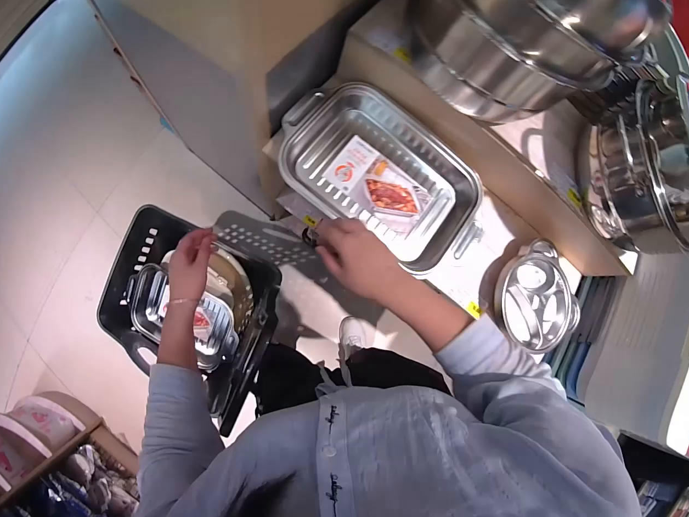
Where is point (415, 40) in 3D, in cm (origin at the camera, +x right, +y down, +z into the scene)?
(9.4, -28.9, 37.5)

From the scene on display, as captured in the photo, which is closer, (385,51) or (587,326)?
(385,51)

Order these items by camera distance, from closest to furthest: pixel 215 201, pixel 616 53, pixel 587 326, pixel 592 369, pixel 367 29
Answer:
pixel 616 53 < pixel 367 29 < pixel 592 369 < pixel 587 326 < pixel 215 201

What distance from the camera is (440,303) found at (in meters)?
0.37

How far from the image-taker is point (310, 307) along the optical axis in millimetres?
1348

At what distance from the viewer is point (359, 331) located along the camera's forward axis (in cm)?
134.2

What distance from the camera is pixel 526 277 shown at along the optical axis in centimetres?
58.7

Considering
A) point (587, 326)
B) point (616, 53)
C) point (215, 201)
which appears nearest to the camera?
point (616, 53)

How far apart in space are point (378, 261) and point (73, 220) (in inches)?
58.54

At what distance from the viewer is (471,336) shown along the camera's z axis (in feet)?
1.16

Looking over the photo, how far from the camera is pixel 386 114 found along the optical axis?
22.53 inches

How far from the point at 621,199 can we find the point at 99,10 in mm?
1099

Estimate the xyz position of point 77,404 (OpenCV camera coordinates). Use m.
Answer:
(-1.307, 0.726, 1.156)

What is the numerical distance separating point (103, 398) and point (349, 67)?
5.189ft

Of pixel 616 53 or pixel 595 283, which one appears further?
pixel 595 283

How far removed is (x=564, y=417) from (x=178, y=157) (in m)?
1.38

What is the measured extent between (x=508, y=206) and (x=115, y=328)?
3.590 ft

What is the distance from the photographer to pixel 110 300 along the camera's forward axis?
83.6cm

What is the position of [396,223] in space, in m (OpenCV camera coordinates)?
(0.091, -0.060, 0.582)

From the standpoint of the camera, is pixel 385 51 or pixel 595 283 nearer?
pixel 385 51

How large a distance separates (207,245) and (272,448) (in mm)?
322

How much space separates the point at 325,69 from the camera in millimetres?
531

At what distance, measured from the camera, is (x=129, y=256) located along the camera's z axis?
83.9 cm
